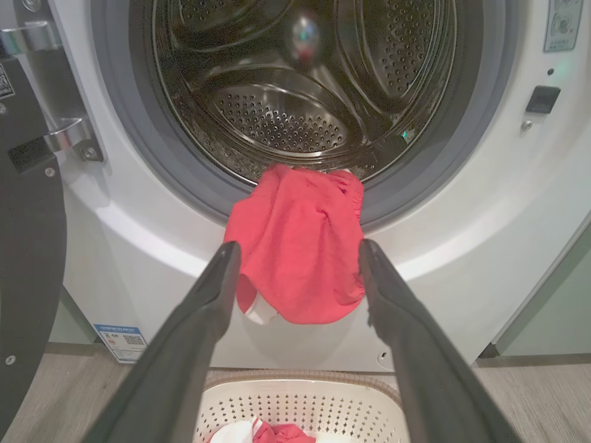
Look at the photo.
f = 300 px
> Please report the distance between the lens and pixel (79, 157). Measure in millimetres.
Pixel (79, 157) sits about 291 millimetres away.
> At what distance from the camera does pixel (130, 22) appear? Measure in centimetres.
Close to 22.5 centimetres.
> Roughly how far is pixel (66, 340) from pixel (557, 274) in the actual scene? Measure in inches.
They're about 28.8 inches apart.
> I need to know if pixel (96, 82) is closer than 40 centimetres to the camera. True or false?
true
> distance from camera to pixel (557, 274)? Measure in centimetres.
About 37.2 centimetres.
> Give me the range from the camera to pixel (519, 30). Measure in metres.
0.214 metres from the camera.
